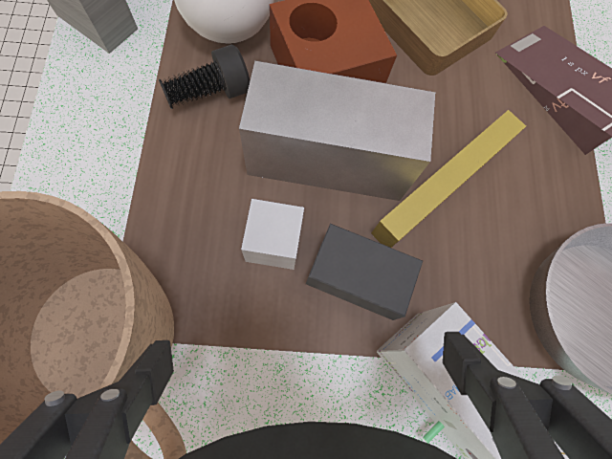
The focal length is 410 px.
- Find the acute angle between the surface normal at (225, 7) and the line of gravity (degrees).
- 64°.
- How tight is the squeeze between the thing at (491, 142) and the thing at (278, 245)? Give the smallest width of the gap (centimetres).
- 4.5 cm.
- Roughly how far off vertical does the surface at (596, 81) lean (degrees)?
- 76°.
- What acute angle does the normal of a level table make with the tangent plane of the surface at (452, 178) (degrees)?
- 90°.
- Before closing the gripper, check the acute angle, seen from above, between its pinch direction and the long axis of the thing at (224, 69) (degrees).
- 23°.
